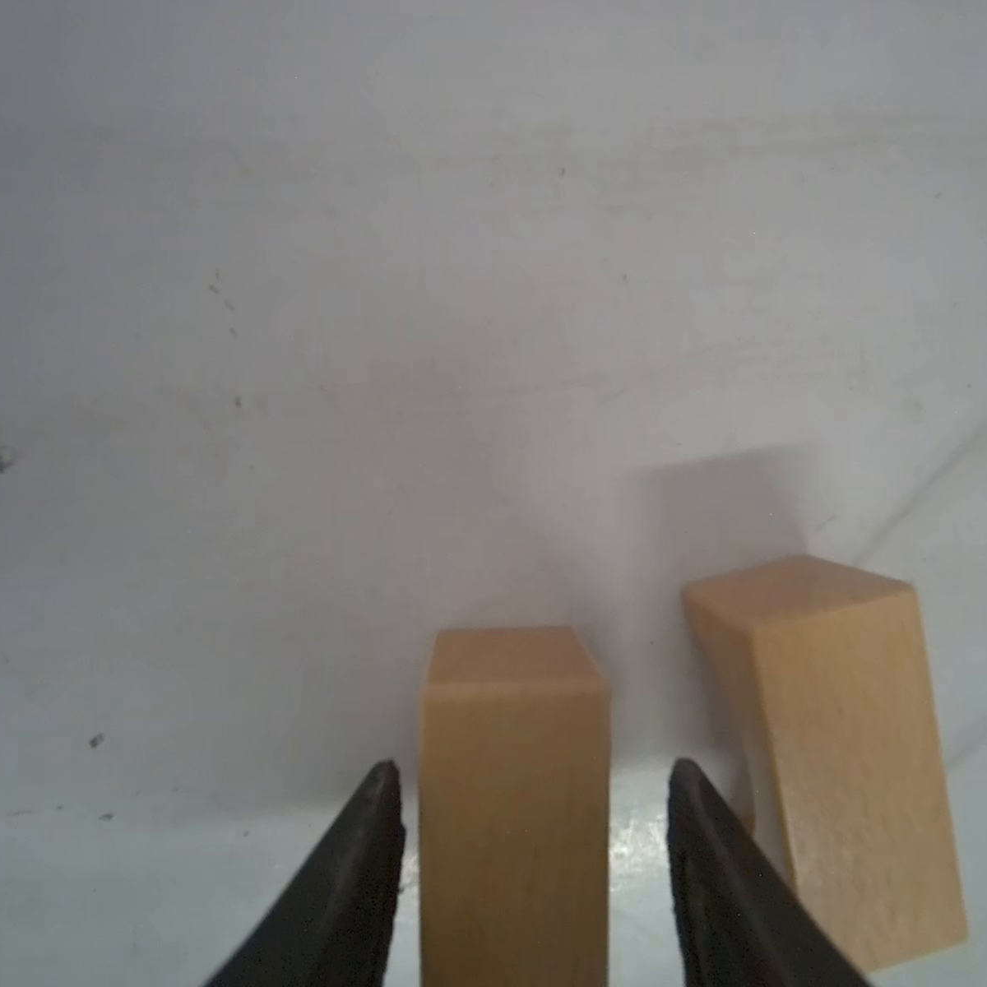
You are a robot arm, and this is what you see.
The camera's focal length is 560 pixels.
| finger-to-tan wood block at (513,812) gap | 13 millimeters |
